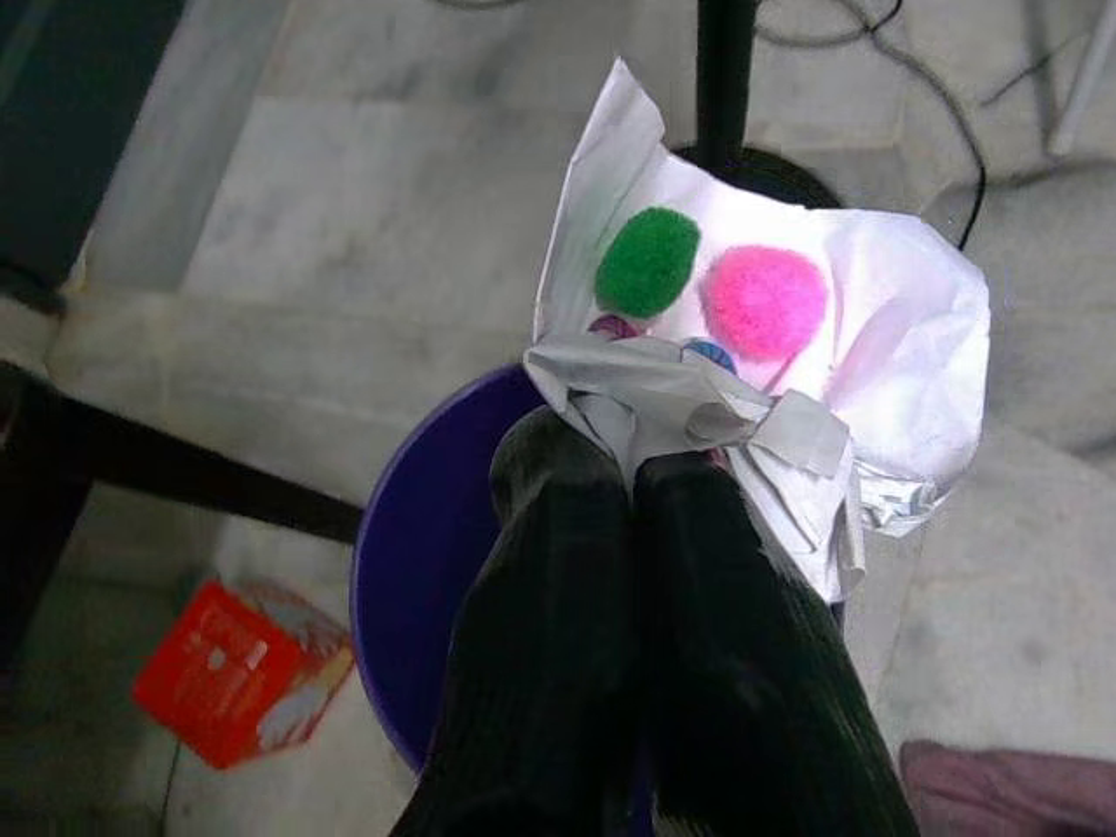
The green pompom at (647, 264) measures 15 millimetres across.
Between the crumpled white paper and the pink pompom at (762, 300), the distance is 21 millimetres.
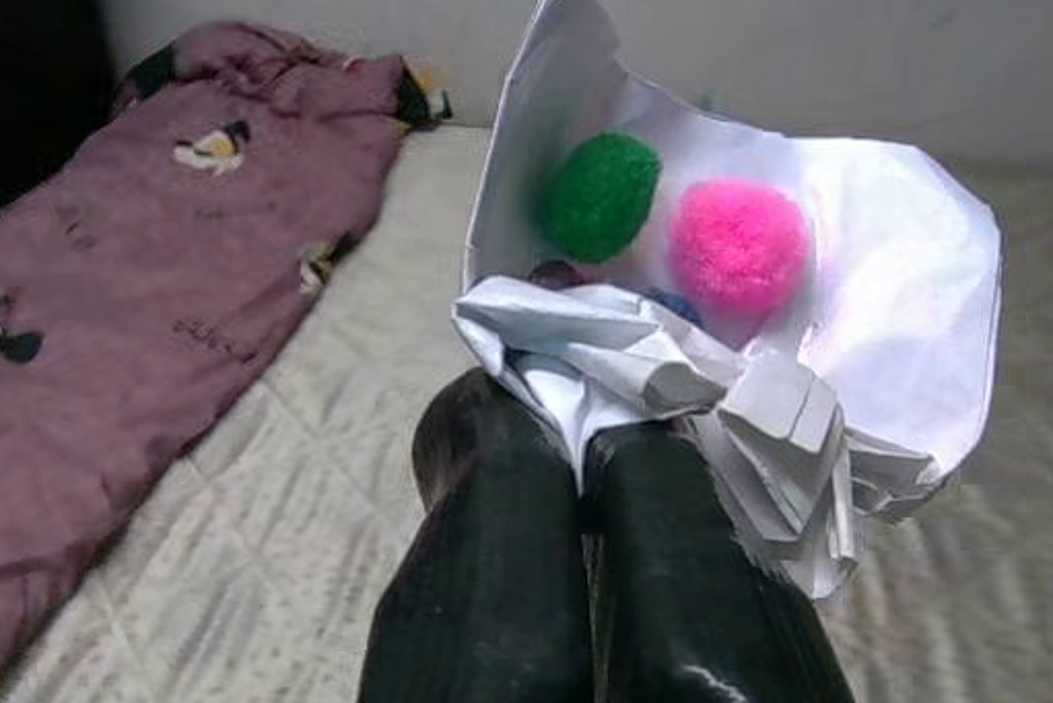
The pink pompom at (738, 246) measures 21 millimetres across.
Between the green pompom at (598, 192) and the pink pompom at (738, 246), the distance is 23 millimetres.
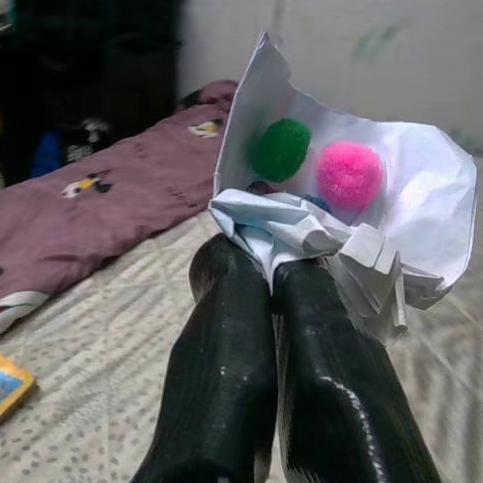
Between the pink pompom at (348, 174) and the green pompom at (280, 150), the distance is 22 millimetres.
